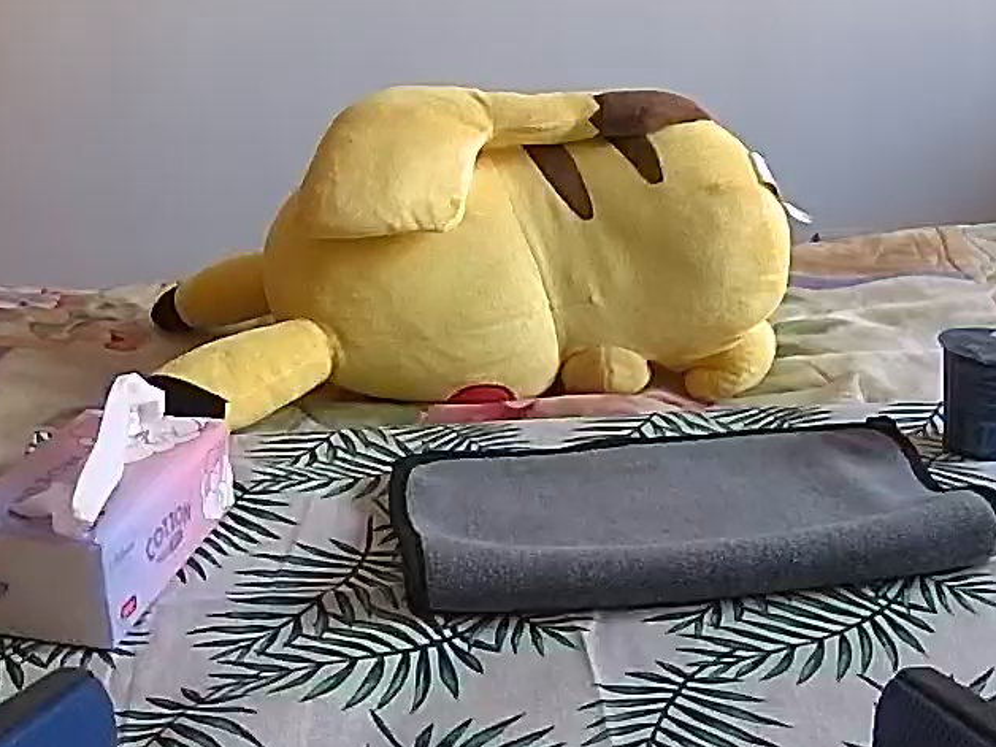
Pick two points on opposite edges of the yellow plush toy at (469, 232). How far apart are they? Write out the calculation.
True size ≈ 21.0 cm
Endpoints: (461, 89), (479, 386)
Apparent size = sqrt((479 - 461)^2 + (386 - 89)^2) = 298 px
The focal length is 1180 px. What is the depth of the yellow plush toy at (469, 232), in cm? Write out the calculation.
Distance = focal length * true size / apparent size = 1180 * 21.0 / 298 = 83.2 cm
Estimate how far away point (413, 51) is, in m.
1.72
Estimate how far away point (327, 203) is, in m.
0.75
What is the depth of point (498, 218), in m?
0.80
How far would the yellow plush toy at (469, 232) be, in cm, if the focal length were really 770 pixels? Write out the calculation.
Distance = focal length * true size / apparent size = 770 * 21.0 / 298 = 54.3 cm
